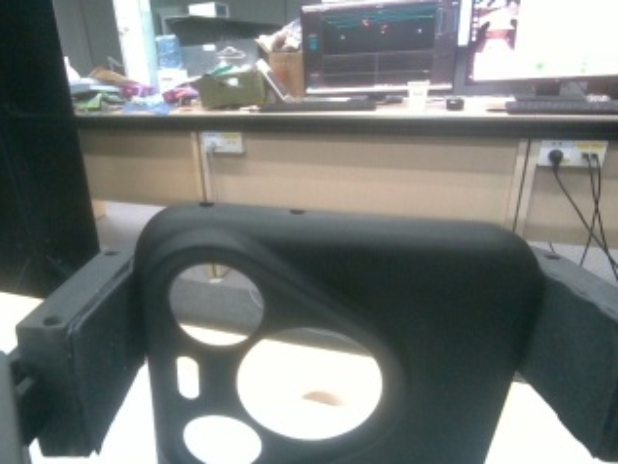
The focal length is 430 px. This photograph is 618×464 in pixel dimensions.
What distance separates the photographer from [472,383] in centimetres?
8.6

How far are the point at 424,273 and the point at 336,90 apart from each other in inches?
72.28

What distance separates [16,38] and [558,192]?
1.726m

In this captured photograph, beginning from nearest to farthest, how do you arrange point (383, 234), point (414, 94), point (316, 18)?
point (383, 234)
point (414, 94)
point (316, 18)

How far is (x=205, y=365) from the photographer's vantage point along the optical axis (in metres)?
0.084

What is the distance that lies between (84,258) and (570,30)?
1.892 m

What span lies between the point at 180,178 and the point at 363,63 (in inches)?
35.20

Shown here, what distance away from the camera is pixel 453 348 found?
0.084 metres

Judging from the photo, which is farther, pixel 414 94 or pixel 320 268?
pixel 414 94

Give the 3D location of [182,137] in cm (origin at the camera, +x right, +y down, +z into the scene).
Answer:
(-51.4, -38.3, 168.8)

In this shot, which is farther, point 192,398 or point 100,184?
point 100,184

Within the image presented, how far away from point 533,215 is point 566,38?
65.3 centimetres

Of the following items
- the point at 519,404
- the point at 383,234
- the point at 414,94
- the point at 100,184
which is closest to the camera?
the point at 383,234

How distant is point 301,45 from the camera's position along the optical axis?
1757mm

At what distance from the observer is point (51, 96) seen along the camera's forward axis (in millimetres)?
1248

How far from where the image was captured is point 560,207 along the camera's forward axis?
55.47 inches

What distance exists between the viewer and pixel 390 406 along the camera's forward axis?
8.6cm

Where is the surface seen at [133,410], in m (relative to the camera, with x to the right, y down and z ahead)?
(-0.159, 0.162, 0.374)

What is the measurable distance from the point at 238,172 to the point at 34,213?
2.456 ft

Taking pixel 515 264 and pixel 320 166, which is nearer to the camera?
pixel 515 264

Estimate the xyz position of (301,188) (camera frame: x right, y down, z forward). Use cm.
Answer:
(-3.3, -17.1, 166.1)

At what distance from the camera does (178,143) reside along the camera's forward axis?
67.06 inches

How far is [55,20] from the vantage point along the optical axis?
115.5 cm
